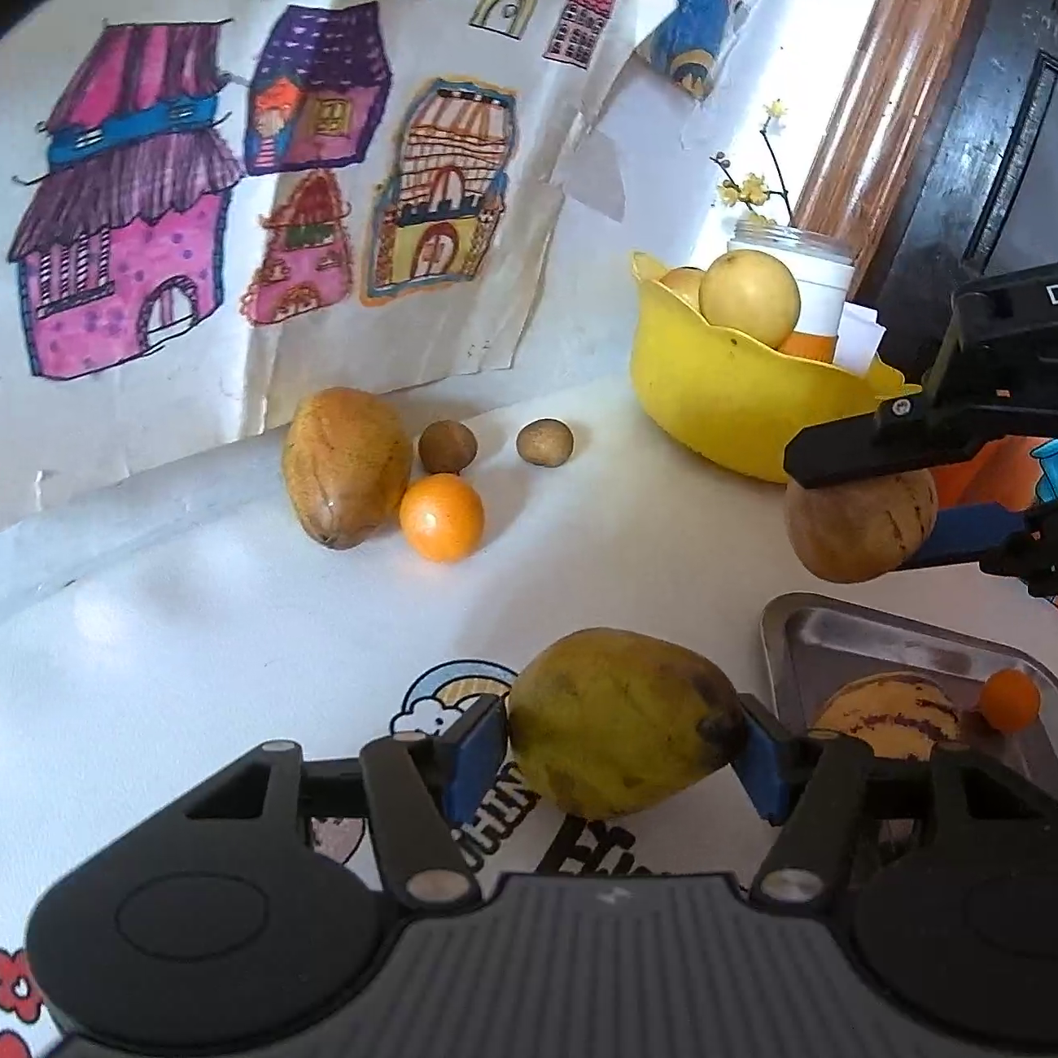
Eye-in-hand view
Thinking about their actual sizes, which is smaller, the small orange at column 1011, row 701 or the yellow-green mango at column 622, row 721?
small orange
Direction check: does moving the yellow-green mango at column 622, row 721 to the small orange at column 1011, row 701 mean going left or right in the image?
right
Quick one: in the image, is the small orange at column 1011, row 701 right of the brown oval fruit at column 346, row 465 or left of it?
right
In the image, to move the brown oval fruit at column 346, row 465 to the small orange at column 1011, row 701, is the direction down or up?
down
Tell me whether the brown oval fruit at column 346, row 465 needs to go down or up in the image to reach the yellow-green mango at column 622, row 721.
down
